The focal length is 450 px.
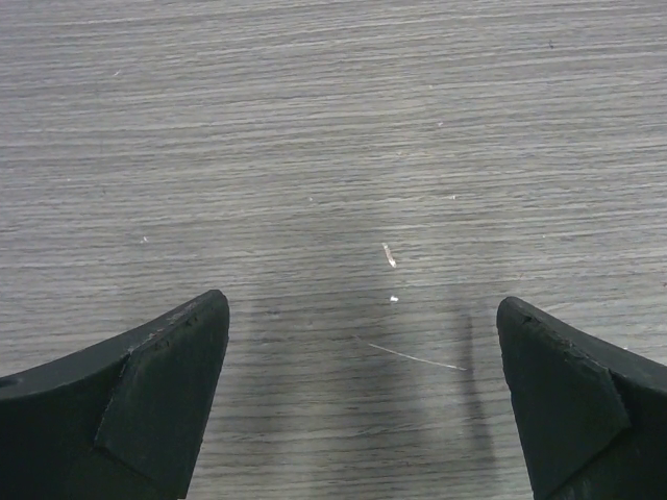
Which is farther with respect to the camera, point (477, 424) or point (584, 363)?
point (477, 424)

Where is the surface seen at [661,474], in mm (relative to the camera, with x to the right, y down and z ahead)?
(49, 34, 63)

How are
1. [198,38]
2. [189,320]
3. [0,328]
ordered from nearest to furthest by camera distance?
[189,320] < [0,328] < [198,38]

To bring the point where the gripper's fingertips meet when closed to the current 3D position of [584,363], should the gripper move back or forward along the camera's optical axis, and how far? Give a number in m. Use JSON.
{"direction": "back", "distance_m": 0.063}

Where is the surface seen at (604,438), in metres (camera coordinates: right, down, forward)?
(0.050, 0.035, 0.078)

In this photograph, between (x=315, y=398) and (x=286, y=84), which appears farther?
(x=286, y=84)

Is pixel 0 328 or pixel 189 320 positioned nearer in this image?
pixel 189 320

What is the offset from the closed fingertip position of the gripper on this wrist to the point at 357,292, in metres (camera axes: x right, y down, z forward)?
(0.001, -0.002, 0.026)

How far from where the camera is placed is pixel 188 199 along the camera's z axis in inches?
7.69

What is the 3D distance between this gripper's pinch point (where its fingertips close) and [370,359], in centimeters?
2.9

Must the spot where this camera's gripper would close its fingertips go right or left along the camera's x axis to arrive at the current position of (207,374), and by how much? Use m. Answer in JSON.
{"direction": "left", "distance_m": 0.045}

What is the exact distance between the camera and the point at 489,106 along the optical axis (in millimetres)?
193

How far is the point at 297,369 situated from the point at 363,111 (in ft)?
0.370

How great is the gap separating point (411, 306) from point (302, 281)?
0.043 metres

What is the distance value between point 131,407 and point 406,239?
118 millimetres

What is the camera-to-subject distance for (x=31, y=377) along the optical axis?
0.082m

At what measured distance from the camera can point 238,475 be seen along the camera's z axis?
161mm

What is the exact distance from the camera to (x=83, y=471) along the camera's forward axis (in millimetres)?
77

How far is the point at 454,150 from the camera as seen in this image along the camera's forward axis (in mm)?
189

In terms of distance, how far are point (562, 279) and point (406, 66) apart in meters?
0.116

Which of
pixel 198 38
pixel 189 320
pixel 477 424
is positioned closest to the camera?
pixel 189 320

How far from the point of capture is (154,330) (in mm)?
109

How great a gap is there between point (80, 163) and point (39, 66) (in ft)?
0.199

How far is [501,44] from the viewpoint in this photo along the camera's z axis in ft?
0.662

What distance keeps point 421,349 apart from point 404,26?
0.490 ft

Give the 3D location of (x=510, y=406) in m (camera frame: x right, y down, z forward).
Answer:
(0.064, 0.057, 0.157)

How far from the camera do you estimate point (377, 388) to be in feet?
0.539
